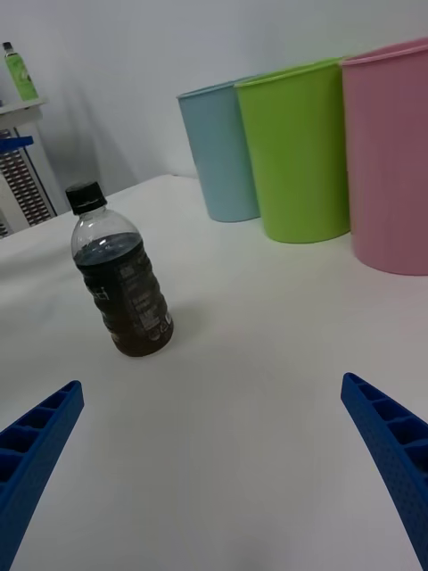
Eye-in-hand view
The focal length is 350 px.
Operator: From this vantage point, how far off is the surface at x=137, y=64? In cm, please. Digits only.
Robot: 94.3
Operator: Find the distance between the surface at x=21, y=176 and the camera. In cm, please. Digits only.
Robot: 303.0
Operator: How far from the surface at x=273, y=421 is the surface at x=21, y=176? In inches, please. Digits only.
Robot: 134.3
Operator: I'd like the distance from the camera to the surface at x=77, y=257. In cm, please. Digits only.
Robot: 32.3
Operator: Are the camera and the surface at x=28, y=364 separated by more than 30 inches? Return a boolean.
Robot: false
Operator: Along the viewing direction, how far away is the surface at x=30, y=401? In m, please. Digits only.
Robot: 0.358
